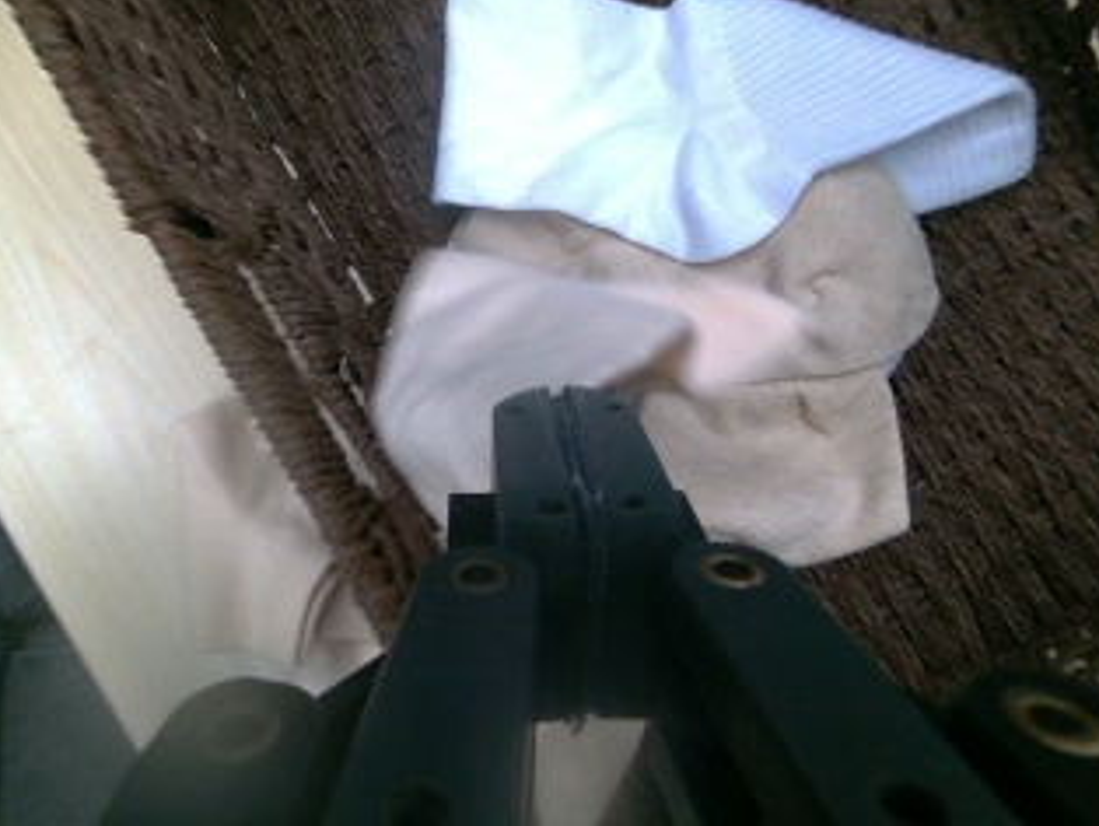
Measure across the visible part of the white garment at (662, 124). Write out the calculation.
Real span ≈ 18.3 cm
Opposite edges: (443, 120), (1035, 132)
Apparent span = sqrt((1035 - 443)^2 + (132 - 120)^2) = 592 px
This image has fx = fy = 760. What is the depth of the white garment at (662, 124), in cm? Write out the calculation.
Distance = focal length * real span / apparent span = 760 * 18.3 / 592 = 23.5 cm
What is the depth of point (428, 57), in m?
0.268
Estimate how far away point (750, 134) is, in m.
0.235
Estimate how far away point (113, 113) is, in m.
0.173
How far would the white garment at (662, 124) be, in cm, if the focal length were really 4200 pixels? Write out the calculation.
Distance = focal length * real span / apparent span = 4200 * 18.3 / 592 = 129.8 cm
